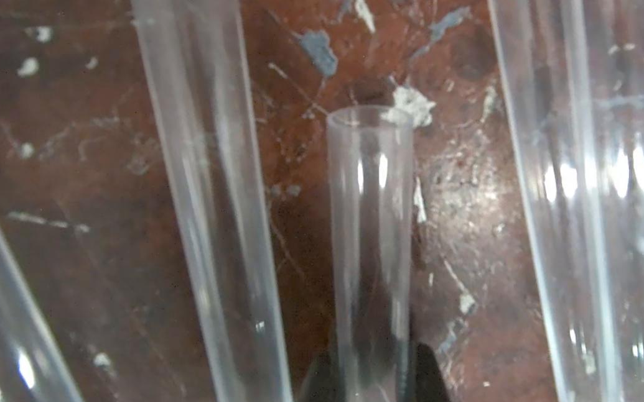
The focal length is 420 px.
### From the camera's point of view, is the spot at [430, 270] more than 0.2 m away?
No.

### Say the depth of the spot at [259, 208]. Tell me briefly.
The spot at [259, 208] sits 0.087 m from the camera.

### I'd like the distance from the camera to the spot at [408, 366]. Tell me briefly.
The camera is separated from the spot at [408, 366] by 0.088 m.

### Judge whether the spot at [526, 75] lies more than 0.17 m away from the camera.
No.

